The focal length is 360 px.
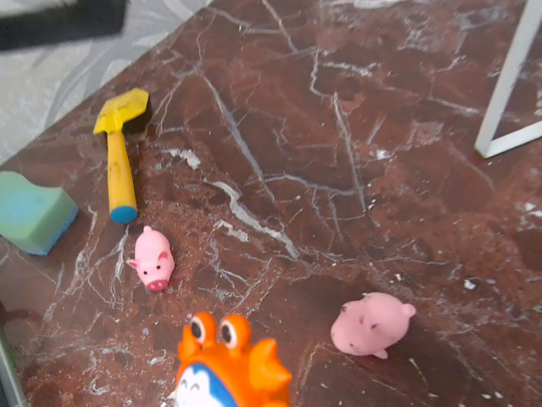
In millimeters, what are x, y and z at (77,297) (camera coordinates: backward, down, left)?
(-301, 80, 176)

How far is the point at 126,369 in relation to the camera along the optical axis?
25.5cm

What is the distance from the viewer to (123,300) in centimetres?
29.1

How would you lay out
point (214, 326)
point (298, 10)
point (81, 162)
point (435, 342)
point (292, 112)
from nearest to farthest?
point (214, 326) < point (435, 342) < point (292, 112) < point (81, 162) < point (298, 10)

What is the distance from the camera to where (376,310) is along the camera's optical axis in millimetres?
213

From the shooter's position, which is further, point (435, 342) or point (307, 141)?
point (307, 141)

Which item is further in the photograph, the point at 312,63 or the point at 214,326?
the point at 312,63

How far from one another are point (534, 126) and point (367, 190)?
0.133m

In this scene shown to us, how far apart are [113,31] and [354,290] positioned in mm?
214

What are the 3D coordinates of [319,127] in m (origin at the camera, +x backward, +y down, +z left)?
(-0.366, -0.066, -0.044)

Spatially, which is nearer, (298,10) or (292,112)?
(292,112)

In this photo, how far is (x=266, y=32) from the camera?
481 mm

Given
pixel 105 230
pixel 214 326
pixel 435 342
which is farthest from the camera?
pixel 105 230

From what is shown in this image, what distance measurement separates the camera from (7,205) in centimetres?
34.2

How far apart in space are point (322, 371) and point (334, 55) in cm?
31.9

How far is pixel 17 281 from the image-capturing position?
0.323 meters

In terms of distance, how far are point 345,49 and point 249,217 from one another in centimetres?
22.4

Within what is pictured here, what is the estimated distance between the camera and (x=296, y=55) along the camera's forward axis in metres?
0.442

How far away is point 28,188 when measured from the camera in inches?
13.80

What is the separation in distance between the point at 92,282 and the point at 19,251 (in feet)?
0.362

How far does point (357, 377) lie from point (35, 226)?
30.7 cm

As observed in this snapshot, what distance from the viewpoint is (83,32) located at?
113 millimetres

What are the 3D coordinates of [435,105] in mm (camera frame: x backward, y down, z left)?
(-353, -79, -143)
